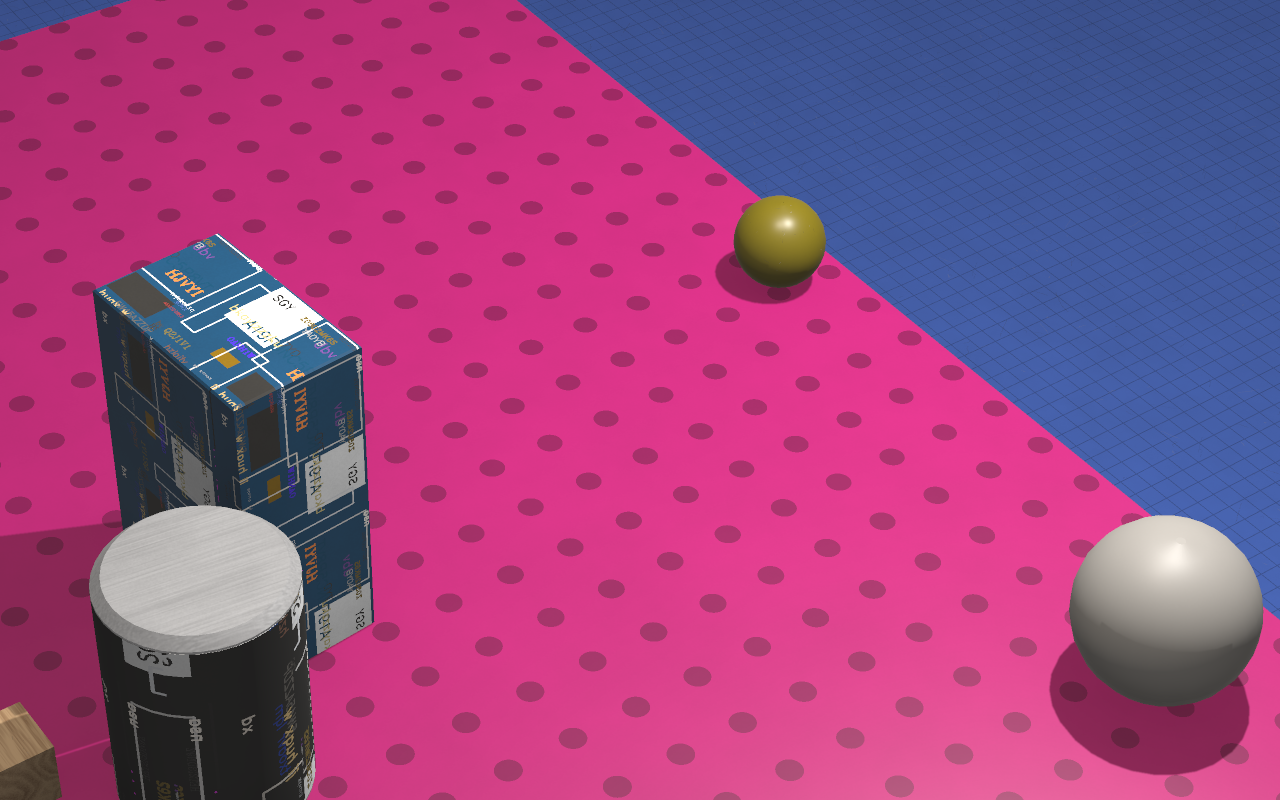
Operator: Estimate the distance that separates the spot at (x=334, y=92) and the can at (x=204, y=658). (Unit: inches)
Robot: 20.2 inches.
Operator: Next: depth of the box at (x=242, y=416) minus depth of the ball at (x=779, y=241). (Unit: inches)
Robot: -10.4 inches.
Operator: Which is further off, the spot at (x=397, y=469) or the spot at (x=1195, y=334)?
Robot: The spot at (x=1195, y=334).
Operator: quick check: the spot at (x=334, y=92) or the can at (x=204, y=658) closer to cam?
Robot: The can at (x=204, y=658).
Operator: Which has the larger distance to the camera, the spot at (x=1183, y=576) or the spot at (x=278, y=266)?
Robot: The spot at (x=278, y=266).
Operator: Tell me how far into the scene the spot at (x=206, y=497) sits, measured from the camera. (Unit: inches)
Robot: 39.6 inches.
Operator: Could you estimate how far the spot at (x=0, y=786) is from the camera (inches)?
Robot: 38.5 inches.
